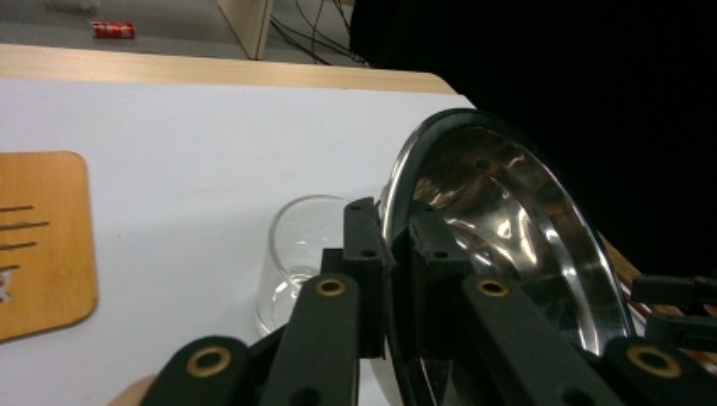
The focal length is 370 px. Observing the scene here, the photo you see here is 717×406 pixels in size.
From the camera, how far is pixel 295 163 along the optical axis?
1.183 ft

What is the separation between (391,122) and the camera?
0.478 m

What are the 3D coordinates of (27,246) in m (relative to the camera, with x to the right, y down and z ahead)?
(-0.201, 0.026, 0.221)

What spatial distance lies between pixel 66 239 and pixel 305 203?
0.516 ft

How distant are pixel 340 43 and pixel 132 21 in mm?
1095

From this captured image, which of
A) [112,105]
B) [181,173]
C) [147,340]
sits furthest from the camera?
[112,105]

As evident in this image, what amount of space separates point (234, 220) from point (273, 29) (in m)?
2.041

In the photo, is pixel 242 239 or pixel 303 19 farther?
pixel 303 19

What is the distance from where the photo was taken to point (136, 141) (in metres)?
0.309

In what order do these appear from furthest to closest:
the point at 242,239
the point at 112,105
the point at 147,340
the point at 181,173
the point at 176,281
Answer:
the point at 112,105
the point at 181,173
the point at 242,239
the point at 176,281
the point at 147,340

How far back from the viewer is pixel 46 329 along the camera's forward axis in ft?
0.650

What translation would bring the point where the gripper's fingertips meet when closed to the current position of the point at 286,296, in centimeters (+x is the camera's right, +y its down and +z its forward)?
(-4.7, 4.2, 8.1)

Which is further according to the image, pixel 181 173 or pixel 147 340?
pixel 181 173

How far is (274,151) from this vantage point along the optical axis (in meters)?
0.361

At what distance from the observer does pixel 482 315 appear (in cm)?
6.1

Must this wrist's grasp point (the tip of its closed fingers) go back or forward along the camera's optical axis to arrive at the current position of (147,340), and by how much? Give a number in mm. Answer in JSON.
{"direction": "forward", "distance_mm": 100}

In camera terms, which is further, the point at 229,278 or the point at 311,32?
the point at 311,32

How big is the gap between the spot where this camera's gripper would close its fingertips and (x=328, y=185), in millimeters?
248

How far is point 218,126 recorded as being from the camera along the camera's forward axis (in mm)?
357

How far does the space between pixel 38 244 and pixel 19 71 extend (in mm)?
223

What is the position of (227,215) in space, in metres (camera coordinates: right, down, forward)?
(-0.103, 0.009, 0.292)

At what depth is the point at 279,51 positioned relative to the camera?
1893 mm

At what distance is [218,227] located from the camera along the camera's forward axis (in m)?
0.282

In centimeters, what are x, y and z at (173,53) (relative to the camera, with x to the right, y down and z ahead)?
(-79.7, -65.2, 157.7)

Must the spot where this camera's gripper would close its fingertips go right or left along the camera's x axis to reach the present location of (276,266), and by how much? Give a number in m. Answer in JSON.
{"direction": "left", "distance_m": 0.050}

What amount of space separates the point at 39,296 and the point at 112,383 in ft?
0.217

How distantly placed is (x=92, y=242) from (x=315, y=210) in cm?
14.8
